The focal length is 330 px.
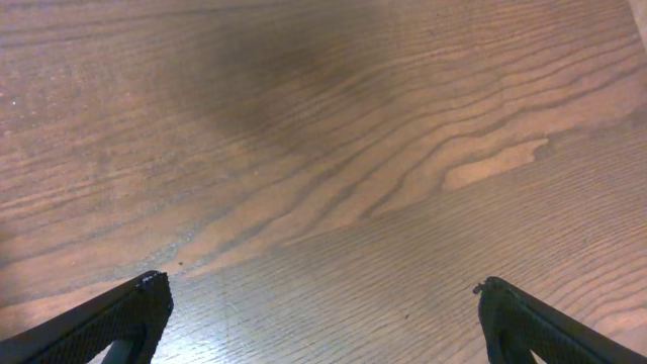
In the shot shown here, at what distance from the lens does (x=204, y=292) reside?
0.239m

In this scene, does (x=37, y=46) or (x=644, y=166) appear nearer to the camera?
(x=37, y=46)

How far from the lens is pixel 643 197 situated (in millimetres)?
326

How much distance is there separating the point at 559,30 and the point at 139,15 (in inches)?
15.16

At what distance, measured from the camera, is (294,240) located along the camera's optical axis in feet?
0.838

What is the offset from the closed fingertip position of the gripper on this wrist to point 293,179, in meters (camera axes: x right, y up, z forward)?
(-0.021, 0.036, 0.165)

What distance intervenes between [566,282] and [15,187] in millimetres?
452

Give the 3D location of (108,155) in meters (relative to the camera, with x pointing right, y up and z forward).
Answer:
(-0.153, 0.018, 0.235)

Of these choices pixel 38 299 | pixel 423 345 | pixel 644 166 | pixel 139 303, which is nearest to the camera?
pixel 139 303

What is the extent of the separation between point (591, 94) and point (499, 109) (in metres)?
0.109

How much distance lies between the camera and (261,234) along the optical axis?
0.251 metres

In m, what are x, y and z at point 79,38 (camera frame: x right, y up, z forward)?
(-0.177, 0.104, 0.238)

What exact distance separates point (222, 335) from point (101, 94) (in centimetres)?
19.7

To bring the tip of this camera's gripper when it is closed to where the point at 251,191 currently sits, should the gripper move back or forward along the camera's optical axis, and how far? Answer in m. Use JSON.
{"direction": "forward", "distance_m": 0.158}

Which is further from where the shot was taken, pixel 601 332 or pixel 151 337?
pixel 601 332

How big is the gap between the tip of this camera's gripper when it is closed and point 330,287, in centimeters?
17.0

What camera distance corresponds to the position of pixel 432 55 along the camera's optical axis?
29.3cm

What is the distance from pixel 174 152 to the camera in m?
0.244

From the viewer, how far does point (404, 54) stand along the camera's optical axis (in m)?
0.288

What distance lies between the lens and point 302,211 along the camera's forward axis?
25.9cm

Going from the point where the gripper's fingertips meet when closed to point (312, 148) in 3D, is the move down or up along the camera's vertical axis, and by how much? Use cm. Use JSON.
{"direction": "up", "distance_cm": 6.1}

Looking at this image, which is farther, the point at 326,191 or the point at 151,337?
the point at 326,191

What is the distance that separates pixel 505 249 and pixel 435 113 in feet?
0.448

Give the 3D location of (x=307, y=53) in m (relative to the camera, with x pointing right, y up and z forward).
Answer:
(-0.011, 0.106, 0.271)

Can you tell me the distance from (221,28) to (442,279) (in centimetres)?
27.4

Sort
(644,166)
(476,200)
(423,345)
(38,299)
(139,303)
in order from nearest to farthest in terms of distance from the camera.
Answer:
(139,303)
(38,299)
(423,345)
(476,200)
(644,166)

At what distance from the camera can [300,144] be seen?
0.863ft
